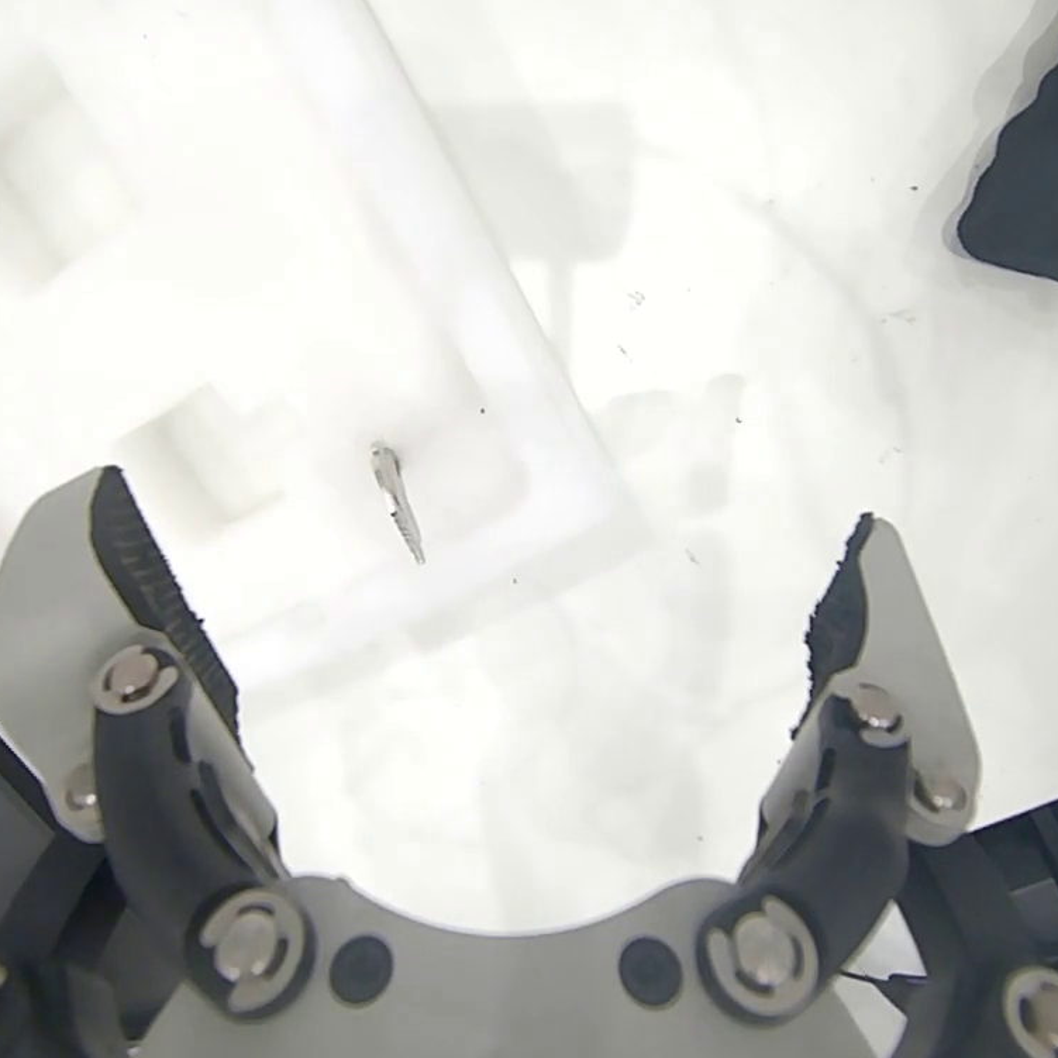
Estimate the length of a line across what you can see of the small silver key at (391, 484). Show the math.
Real span ≈ 3.4 cm
Edge pixels: (379, 441), (412, 555)
Span in the image = √((412 − 379)² + (555 − 441)²) = 119 px
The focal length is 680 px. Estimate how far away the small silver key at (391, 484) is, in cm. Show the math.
Depth = focal length × real span ÷ span in the image = 680 × 3.4 ÷ 119 = 19.4 cm
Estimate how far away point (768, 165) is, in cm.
18.5
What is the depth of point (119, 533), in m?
0.105
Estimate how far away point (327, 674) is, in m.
0.266
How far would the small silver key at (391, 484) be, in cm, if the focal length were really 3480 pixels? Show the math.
Depth = focal length × real span ÷ span in the image = 3480 × 3.4 ÷ 119 = 99.4 cm
